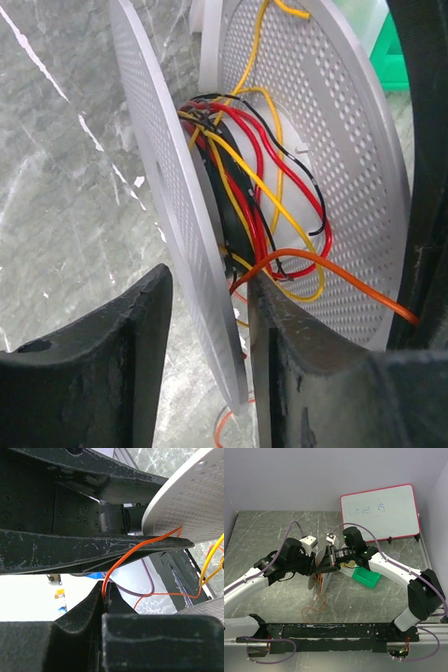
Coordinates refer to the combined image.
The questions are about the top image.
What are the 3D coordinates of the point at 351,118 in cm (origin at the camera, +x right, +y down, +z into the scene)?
(4.4, -3.6, 13.7)

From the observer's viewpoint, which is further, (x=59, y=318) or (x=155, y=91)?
(x=59, y=318)

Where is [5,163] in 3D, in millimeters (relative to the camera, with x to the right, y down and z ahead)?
(-153, -43, 281)

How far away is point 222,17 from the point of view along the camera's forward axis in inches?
9.09

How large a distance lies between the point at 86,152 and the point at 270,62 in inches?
6.49

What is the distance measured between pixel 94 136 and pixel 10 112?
0.193ft

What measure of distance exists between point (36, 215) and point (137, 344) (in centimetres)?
23.2

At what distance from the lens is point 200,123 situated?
0.17 meters

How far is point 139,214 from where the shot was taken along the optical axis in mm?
300

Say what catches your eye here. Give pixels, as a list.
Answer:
- thin orange cable (341, 272)

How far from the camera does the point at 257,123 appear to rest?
17.8 centimetres

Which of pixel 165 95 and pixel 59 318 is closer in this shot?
pixel 165 95

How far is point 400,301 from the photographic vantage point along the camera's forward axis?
97 millimetres

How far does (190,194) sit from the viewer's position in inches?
4.27

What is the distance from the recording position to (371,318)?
0.527 ft

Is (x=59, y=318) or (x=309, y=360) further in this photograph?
(x=59, y=318)

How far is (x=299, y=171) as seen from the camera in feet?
0.56

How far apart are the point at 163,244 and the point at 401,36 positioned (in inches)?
9.31
